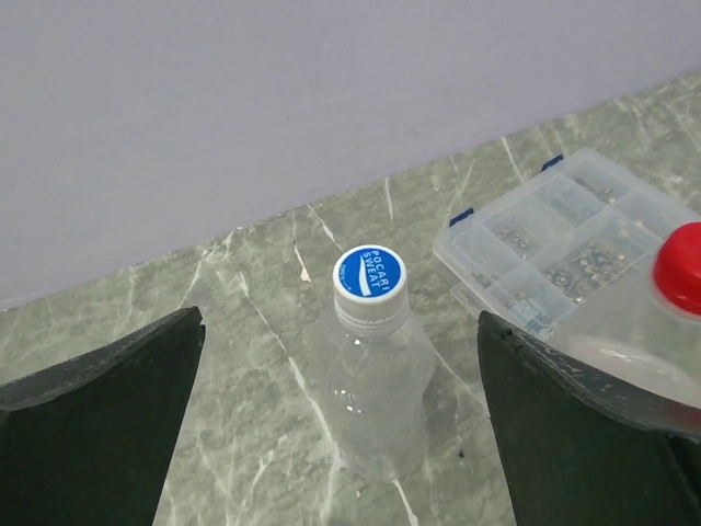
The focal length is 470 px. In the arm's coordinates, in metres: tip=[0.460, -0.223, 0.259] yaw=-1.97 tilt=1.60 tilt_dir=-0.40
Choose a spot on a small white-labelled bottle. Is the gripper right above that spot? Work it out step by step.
Small white-labelled bottle: at (374, 353)
Spot straight below the gripper: (373, 513)
Error right in the image ≈ 0.009 m
Error up in the image ≈ 0.023 m
Image right, in the arm's axes = (cos(yaw), sin(yaw)) = (cos(-1.97), sin(-1.97)) = (-0.389, -0.921)
Image up, in the arm's axes = (-sin(yaw), cos(yaw)) = (0.921, -0.389)
Move = error right × image right + error up × image up = 0.009 × (-0.389, -0.921) + 0.023 × (0.921, -0.389) = (0.018, -0.017) m
Target = tip + move = (0.460, -0.223) + (0.018, -0.017) = (0.478, -0.240) m
Length of the move = √(0.018² + (-0.017)²) = 0.025 m
Lined up (within 0.02 m)? 0.025 ≥ 0.02, so no
